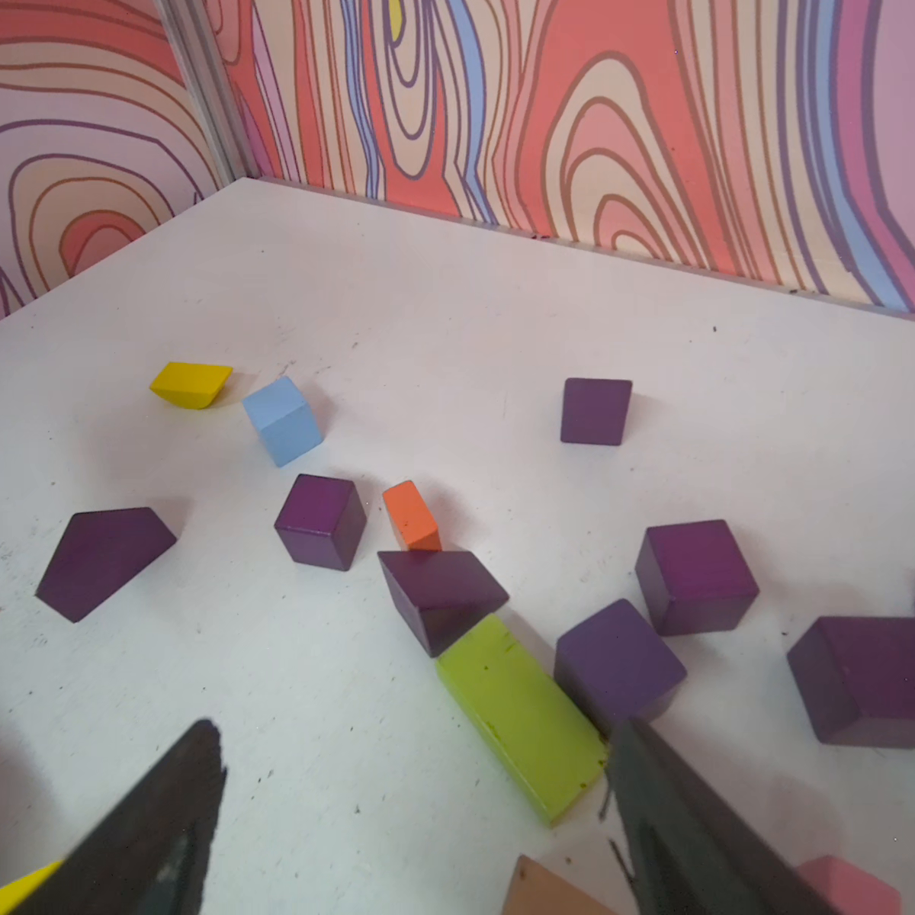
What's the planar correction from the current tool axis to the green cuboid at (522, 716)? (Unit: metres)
It's 0.037 metres right and 0.067 metres down.
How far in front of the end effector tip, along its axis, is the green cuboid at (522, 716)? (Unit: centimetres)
Close to 6.0 centimetres.
